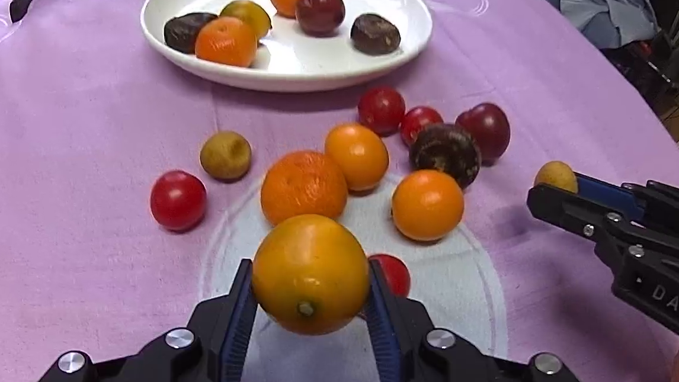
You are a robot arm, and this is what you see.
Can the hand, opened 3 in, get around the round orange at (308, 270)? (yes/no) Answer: Yes.
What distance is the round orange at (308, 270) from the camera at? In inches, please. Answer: It's 3.9 in away.
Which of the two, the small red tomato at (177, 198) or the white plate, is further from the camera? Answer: The white plate is the farther one.
